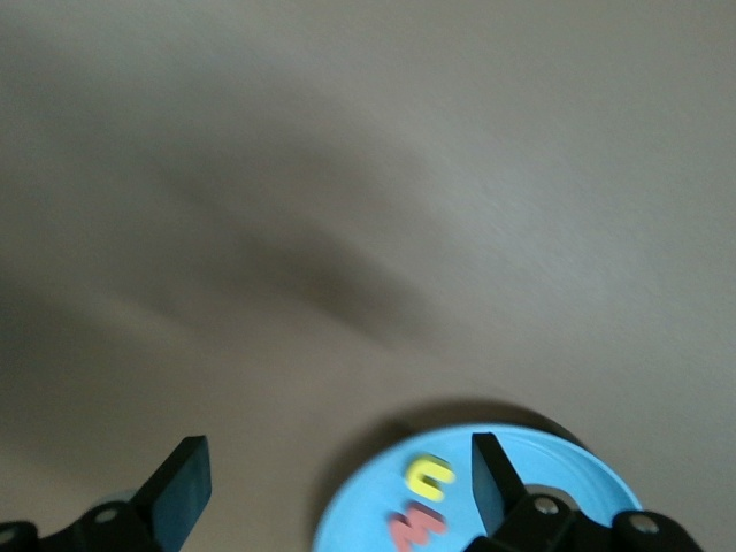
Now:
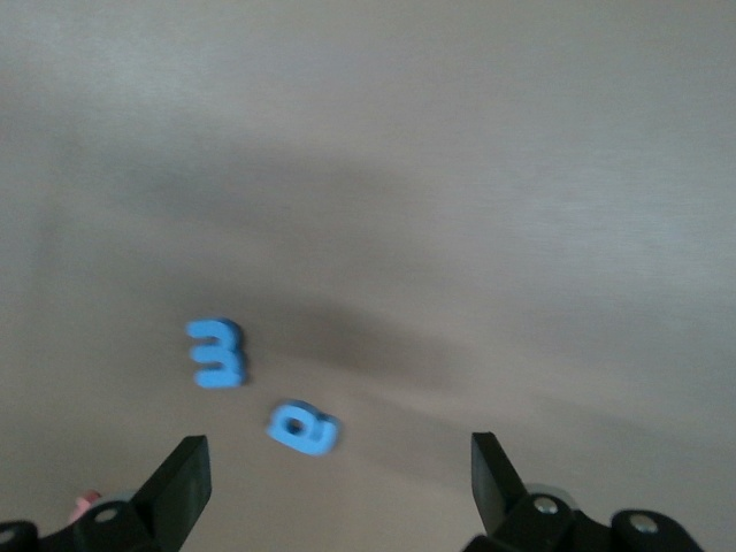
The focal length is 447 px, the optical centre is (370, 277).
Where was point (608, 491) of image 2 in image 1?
[81, 278]
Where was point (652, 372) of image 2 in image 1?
[122, 169]
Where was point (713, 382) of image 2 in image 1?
[172, 191]
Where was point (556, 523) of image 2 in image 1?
on the gripper
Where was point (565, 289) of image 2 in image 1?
[50, 68]
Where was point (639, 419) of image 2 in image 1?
[110, 213]
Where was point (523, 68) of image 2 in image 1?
out of view
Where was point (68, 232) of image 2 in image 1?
out of view
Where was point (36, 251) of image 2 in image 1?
out of view
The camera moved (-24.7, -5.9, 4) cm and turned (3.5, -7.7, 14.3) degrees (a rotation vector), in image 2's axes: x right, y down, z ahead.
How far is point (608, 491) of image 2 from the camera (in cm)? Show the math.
Same point in image 1: (81, 278)
Lens distortion: small
With the camera's turn undone = (81, 278) rotated by (-3.5, 7.7, -14.3) degrees = (169, 364)
Parallax in x = 169 - 608 = -439 px
Pixels from centre = 169 - 370 = -201 px
Depth = (focal length * move right - pixels from centre * move ahead) / parallax = (447 * (-24.7) - (-201) * 4) / (-439) = (-11040.9 - (-804)) / (-439) = -10236.9 / (-439) = 23.3 cm
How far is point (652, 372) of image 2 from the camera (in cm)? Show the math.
Same point in image 1: (122, 169)
Lens distortion: small
With the camera's turn undone = (122, 169) rotated by (-3.5, 7.7, -14.3) degrees = (183, 256)
Parallax in x = 183 - 652 = -469 px
Pixels from centre = 183 - 370 = -187 px
Depth = (focal length * move right - pixels from centre * move ahead) / parallax = (447 * (-24.7) - (-187) * 4) / (-469) = (-11040.9 - (-748)) / (-469) = -10292.9 / (-469) = 21.9 cm
